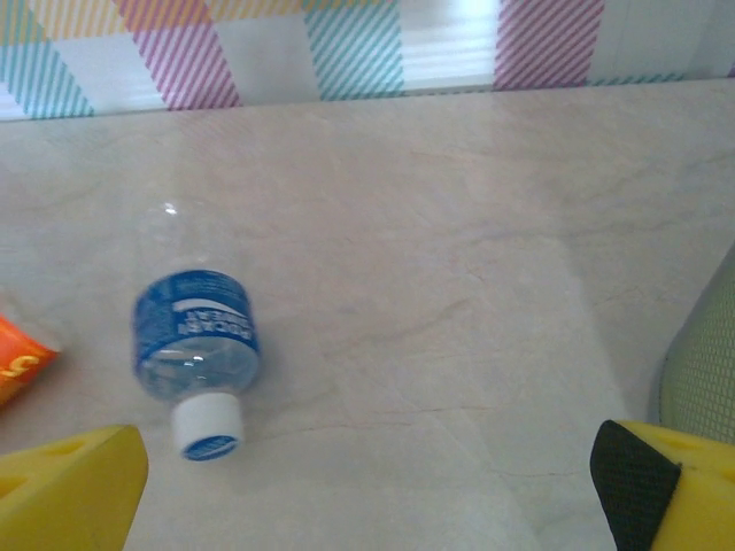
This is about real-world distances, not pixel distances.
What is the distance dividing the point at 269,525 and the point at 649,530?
0.183 metres

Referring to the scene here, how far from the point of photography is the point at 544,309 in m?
0.269

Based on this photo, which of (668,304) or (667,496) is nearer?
(667,496)

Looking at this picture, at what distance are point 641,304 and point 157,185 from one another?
1.265 ft

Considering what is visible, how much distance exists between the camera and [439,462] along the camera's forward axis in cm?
22.3

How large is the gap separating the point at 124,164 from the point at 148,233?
11.6 cm

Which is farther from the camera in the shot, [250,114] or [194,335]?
[250,114]

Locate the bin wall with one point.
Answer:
(703,373)

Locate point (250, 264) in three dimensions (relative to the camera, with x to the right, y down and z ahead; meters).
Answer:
(-0.080, -0.009, 0.324)

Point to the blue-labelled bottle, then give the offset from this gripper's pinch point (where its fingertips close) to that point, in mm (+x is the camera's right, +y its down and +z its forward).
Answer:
(195,339), offset (-81, -5, 123)

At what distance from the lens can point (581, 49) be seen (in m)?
0.413

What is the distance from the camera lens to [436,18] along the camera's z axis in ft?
1.322

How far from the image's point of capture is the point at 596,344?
0.251 metres

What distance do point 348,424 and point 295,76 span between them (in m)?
0.359

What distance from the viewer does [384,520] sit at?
0.209m

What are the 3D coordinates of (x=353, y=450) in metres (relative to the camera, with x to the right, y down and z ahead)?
(-0.005, 0.089, 0.232)

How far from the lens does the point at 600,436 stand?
0.091 meters

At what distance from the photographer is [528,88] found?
444 millimetres

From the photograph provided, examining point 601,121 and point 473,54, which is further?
point 473,54
